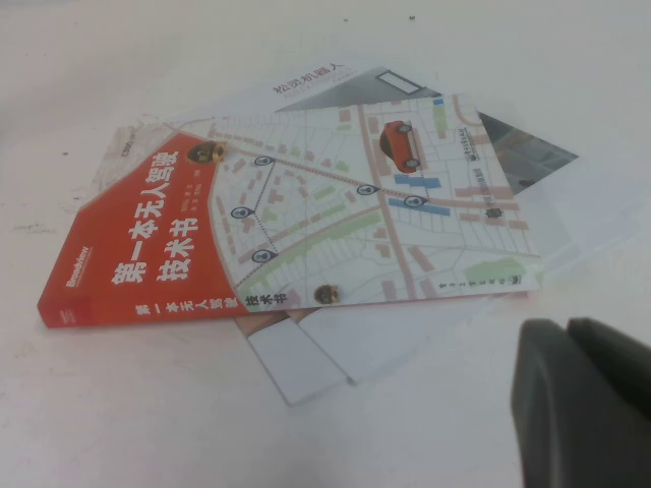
Operator: How far away from the viewer does the surface at (227, 378) sit? Report lengths in m. Leave out the unit.
Robot: 0.285
Operator: How far away from the viewer does the surface at (152, 468) sit? Report lengths in m. Leave out the unit.
Robot: 0.254
Operator: How far away from the viewer does the surface at (164, 147) sit? Report lengths in m. Leave out the unit.
Robot: 0.405
